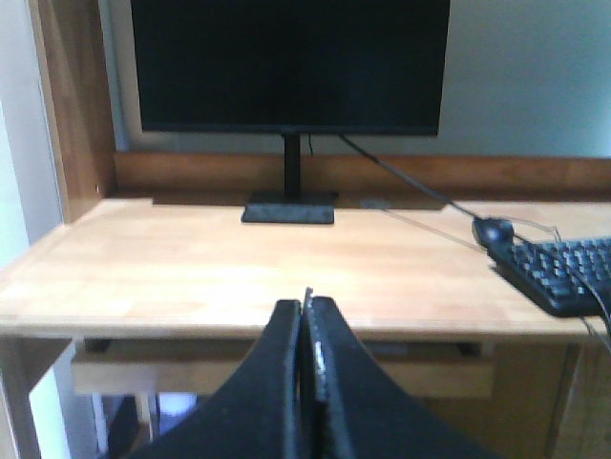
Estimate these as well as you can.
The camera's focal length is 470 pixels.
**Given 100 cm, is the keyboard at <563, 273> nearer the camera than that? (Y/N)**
Y

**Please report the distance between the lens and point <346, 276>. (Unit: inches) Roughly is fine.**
27 in

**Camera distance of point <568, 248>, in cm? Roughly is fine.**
70 cm

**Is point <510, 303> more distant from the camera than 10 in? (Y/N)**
Y

